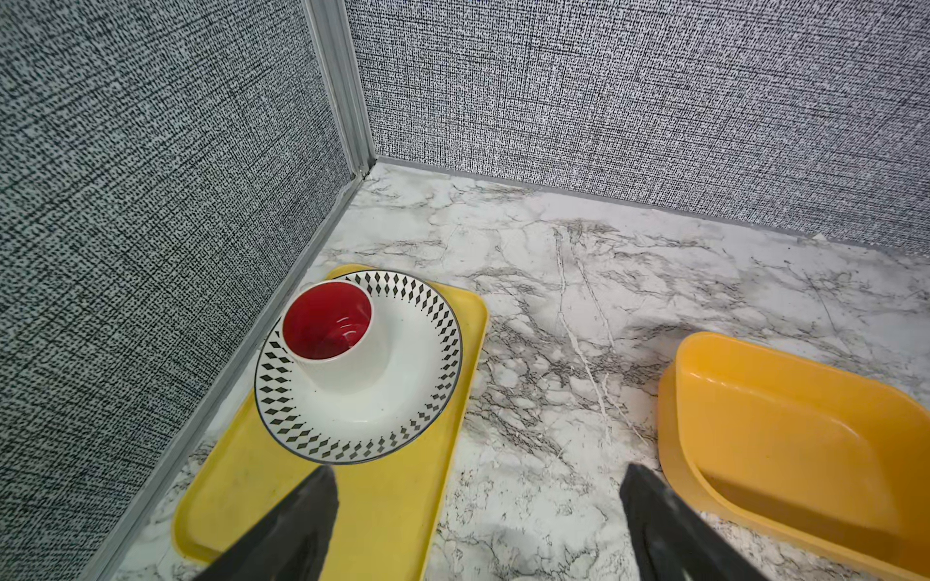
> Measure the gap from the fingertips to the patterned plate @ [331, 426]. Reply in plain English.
264 millimetres in a straight line.
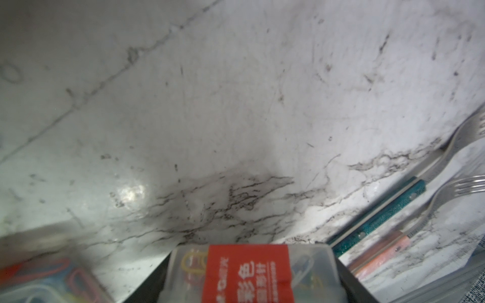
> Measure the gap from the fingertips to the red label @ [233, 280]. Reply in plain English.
39 millimetres in a straight line.
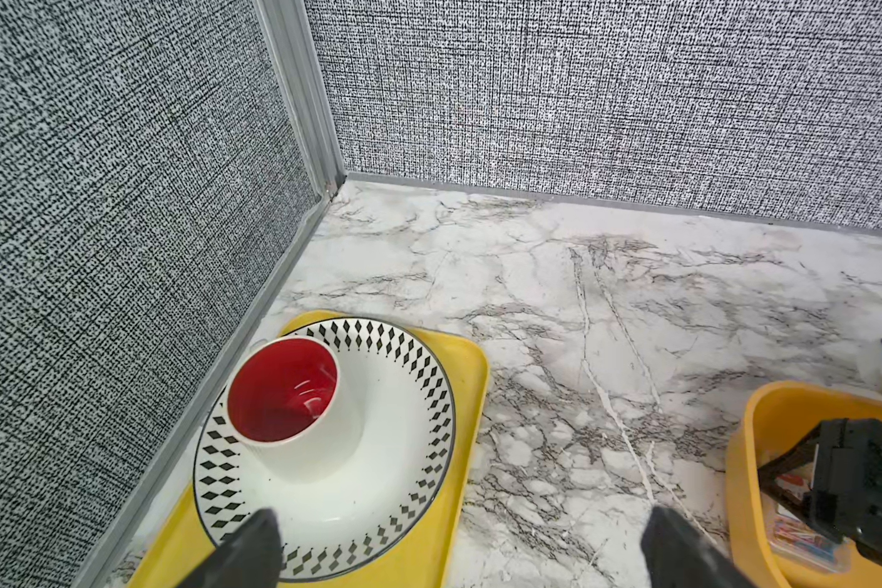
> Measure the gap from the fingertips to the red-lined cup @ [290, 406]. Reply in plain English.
283 millimetres in a straight line.
